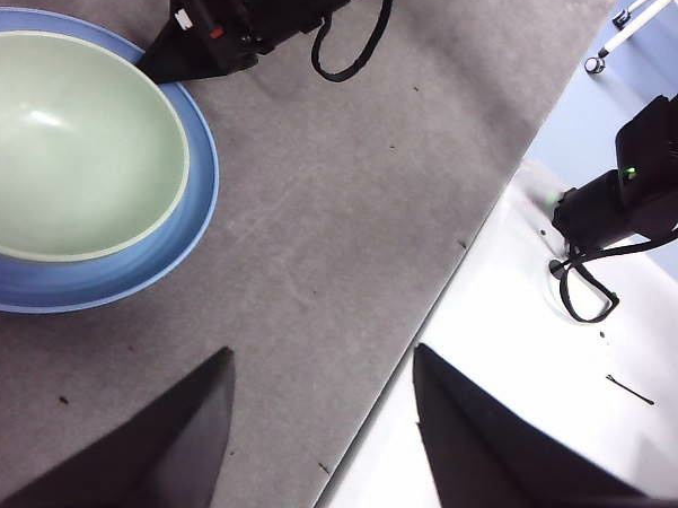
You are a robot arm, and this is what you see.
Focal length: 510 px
**Seen from the wrist camera, is moving the blue plate located at (187,220) toward the green bowl located at (58,142) a move to the right or to the left?
a. right
b. left**
b. left

**Which vertical direction, in this photo, should the gripper move to put distance between itself and the green bowl located at (58,142)?
a. down
b. up**
a. down

**Looking at the frame, which way is the blue plate located at (187,220) from the green bowl located at (58,142), up or down?
a. up
b. down**
b. down

**gripper goes 300 millimeters forward, fingertips past the blue plate located at (187,220)?
a. No
b. Yes**
b. Yes

